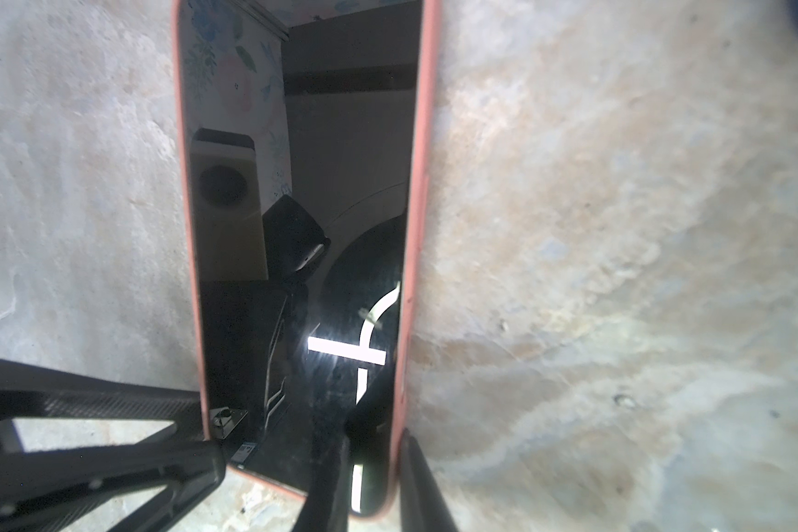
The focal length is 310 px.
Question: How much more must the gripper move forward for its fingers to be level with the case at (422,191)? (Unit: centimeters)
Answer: 2 cm.

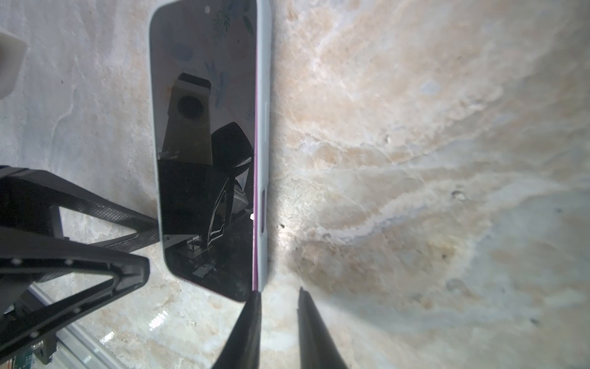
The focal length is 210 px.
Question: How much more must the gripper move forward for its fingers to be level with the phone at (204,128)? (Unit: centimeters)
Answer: 5 cm.

